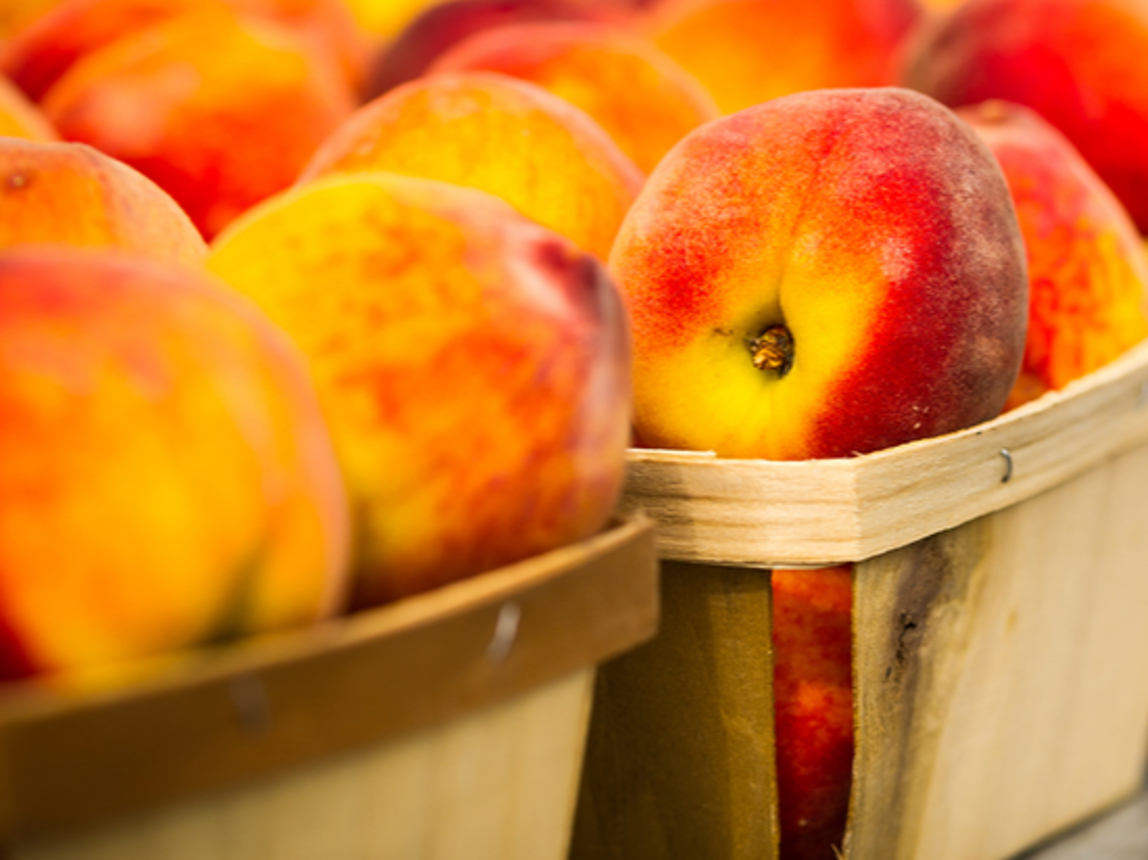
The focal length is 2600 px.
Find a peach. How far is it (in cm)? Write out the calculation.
Position in the image: (445, 370)
Edge pixels: (320, 182), (558, 545)
Size in the image = sqrt((558 - 320)^2 + (545 - 182)^2) = 434 px
Actual size ≈ 6.7 cm
Distance = focal length * actual size / size in the image = 2600 * 6.7 / 434 = 40.1 cm
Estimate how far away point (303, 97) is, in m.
0.553
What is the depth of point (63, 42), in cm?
60.4
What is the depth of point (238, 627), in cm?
37.9
